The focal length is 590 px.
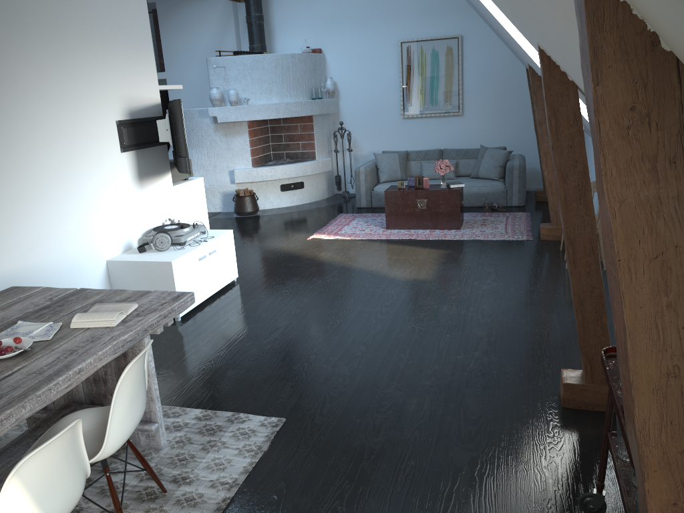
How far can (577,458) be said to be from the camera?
2.74 metres

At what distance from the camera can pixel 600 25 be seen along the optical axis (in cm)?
80

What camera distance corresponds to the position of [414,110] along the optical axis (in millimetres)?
9484

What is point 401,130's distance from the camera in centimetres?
967

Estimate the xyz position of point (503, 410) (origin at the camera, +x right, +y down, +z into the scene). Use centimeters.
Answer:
(87, 83, 318)

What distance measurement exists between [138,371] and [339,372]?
1.66 meters

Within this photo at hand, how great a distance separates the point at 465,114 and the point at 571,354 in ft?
20.6

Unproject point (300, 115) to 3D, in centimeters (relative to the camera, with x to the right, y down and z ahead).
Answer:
(-64, -216, 910)

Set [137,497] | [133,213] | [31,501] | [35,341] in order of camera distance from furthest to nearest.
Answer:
[133,213]
[137,497]
[35,341]
[31,501]

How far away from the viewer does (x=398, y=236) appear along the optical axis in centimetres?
702

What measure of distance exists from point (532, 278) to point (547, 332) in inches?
47.0

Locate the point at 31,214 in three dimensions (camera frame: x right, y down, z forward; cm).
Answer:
(-213, -29, 406)

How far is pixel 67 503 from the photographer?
1863 millimetres

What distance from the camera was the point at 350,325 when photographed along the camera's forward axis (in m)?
4.47

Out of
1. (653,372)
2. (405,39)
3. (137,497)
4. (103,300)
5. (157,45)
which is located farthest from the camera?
(157,45)

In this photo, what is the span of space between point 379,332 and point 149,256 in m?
1.99

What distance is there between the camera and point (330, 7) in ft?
31.0

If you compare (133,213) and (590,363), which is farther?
(133,213)

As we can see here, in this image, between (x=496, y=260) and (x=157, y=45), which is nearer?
(x=496, y=260)

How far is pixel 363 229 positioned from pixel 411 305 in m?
2.82

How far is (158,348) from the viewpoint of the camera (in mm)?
4285

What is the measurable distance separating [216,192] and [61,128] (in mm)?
4934
